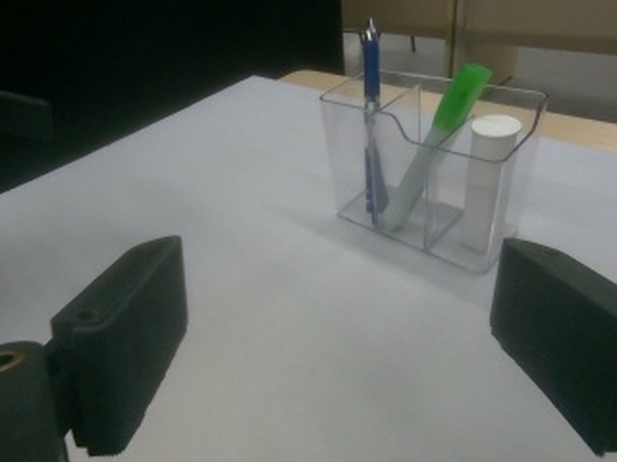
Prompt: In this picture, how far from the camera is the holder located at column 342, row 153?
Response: The distance between the lens and the holder located at column 342, row 153 is 29.7 centimeters.

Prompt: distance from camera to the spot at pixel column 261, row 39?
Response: In this image, the depth of the spot at pixel column 261, row 39 is roughly 109.1 centimeters.

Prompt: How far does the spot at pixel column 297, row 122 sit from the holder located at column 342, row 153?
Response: The real-world distance between the holder located at column 342, row 153 and the spot at pixel column 297, row 122 is approximately 21.9 centimeters.

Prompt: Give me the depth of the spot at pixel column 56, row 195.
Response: The distance from the camera to the spot at pixel column 56, row 195 is 44.5 centimeters.

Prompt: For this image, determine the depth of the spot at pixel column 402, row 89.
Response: The camera sees the spot at pixel column 402, row 89 at a depth of 30.3 centimeters.

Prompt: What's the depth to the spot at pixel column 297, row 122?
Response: The depth of the spot at pixel column 297, row 122 is 49.9 centimeters.

